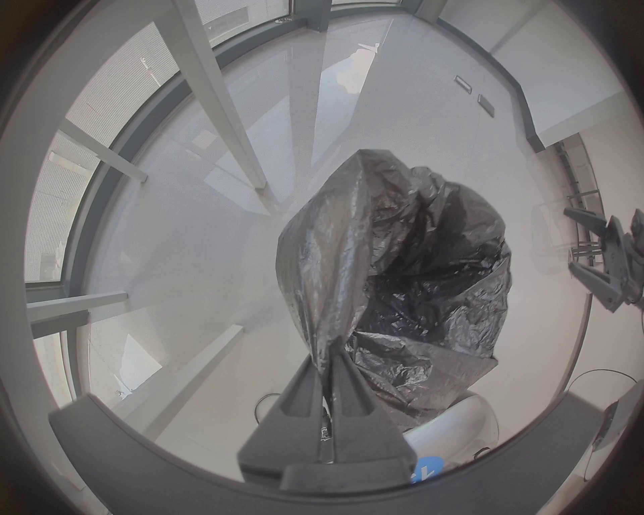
Need the closer of pixel column 217, row 376 and pixel column 438, row 142 to the camera.

Pixel column 217, row 376 is nearer the lens.

Camera-to-pixel column 176, row 236 range? No need to be exact.

Roughly 334 mm.

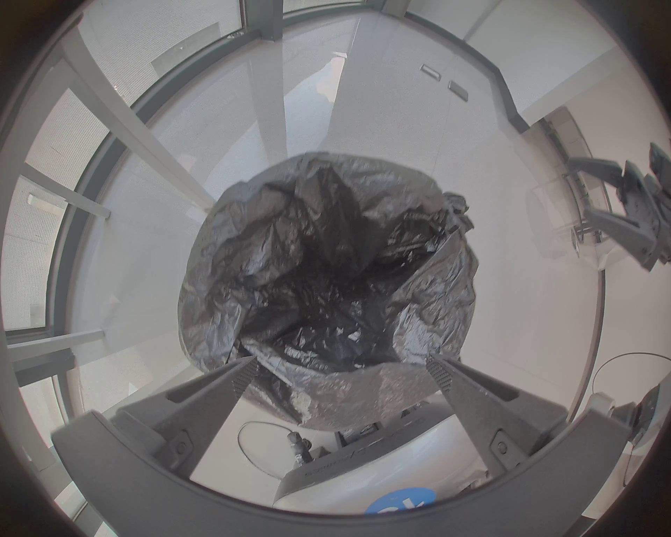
Need the closer of pixel column 211, row 299 and pixel column 283, row 221 to the camera.

Pixel column 211, row 299 is nearer the lens.

Camera-to-pixel column 409, row 189 range? No need to be exact.

Roughly 124 mm.

